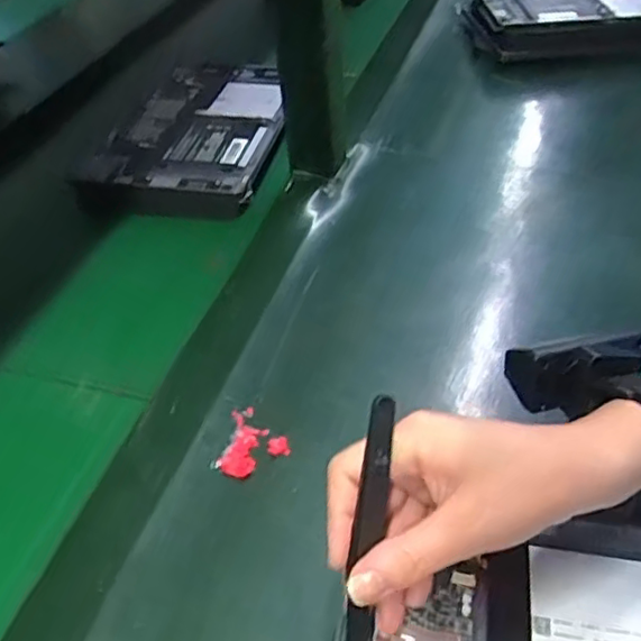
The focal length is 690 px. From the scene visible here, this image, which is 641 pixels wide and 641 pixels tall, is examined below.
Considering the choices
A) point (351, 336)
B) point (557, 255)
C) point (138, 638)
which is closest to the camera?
point (138, 638)

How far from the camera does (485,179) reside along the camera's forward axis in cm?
62.9

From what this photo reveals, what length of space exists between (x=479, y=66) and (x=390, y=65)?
9.39 inches

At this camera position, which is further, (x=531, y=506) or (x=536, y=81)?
(x=536, y=81)

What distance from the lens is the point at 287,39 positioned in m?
0.540

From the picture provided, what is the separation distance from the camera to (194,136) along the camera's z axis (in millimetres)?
676

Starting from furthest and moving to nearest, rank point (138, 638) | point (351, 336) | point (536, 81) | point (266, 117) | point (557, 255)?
point (536, 81)
point (266, 117)
point (557, 255)
point (351, 336)
point (138, 638)

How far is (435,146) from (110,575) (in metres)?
0.489

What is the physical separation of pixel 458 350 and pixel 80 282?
335 millimetres

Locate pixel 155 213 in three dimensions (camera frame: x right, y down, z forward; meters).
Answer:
(-0.144, -0.094, 0.610)

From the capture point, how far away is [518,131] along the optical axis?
683mm

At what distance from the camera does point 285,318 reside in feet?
1.653

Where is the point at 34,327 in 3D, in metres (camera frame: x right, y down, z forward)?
(-0.249, 0.006, 0.610)

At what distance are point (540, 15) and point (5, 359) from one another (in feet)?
2.232

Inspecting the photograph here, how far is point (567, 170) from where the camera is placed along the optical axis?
25.00 inches

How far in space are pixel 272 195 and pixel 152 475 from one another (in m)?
0.285

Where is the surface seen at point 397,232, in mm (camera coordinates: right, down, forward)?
(66, -74, 581)

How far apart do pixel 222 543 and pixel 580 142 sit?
51.7 cm

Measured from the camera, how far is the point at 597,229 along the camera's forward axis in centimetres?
57.7

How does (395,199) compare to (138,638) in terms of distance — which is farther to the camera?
(395,199)

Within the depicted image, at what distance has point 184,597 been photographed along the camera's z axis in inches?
14.02

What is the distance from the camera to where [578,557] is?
337mm

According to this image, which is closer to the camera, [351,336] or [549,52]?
[351,336]
